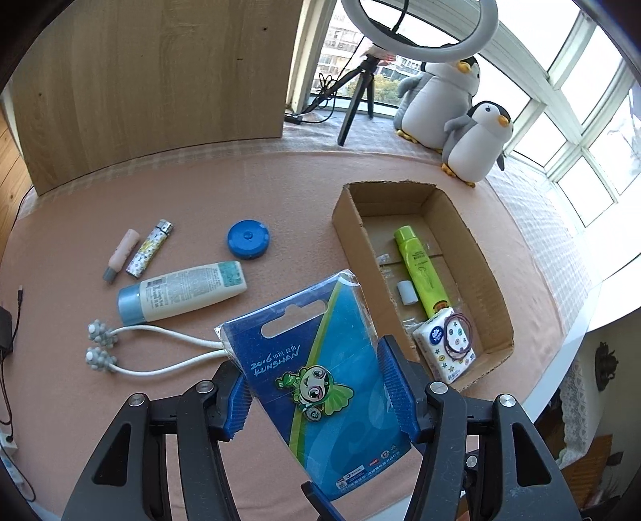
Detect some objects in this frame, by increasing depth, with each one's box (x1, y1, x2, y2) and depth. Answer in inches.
- white blue squeeze tube: [117, 261, 247, 326]; 8.4 in
- pink small tube: [103, 229, 140, 284]; 8.6 in
- floral lighter: [126, 219, 173, 279]; 9.2 in
- brown hair tie: [443, 313, 473, 360]; 9.4 in
- white patterned tissue pack: [412, 307, 476, 384]; 9.4 in
- blue round lid: [227, 220, 270, 260]; 10.8 in
- green tube: [394, 226, 450, 318]; 11.4 in
- cardboard box: [333, 181, 514, 390]; 13.4 in
- black tripod: [304, 55, 380, 146]; 13.7 in
- penguin plush toy: [441, 101, 513, 187]; 15.2 in
- penguin plush toy: [394, 57, 480, 151]; 15.5 in

